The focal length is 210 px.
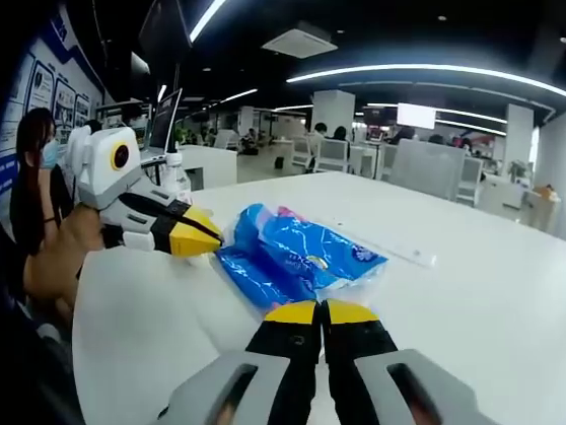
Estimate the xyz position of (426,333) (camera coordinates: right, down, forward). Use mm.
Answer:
(171, 156, 194)

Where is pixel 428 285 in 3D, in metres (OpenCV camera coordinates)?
(0.230, 0.123, 0.277)

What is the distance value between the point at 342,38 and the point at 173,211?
3847 millimetres

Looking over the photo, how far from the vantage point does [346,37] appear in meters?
2.519

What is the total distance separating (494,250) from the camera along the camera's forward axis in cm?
33.5

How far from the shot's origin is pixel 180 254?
17.8cm

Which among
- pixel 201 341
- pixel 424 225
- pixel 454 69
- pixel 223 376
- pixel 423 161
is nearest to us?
pixel 223 376

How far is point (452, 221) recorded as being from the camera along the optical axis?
0.513 metres

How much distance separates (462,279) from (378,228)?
0.243 meters

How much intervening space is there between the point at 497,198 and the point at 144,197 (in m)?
3.356

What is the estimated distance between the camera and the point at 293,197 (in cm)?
70.7

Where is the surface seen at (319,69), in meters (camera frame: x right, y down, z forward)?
(0.679, -3.169, 3.973)

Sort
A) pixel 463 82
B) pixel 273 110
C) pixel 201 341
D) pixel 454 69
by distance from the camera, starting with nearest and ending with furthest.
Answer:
pixel 201 341 < pixel 454 69 < pixel 463 82 < pixel 273 110

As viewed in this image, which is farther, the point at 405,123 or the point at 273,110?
the point at 273,110

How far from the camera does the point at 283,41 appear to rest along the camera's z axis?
2.549 meters

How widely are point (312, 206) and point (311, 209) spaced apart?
2.4 centimetres

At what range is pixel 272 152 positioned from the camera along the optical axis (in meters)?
5.105

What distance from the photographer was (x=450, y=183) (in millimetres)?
937

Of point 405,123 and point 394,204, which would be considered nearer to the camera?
point 394,204

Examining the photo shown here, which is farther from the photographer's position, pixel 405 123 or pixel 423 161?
pixel 405 123

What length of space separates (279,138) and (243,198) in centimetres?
487.5

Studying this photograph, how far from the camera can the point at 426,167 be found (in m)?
1.054

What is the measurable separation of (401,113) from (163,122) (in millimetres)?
3332
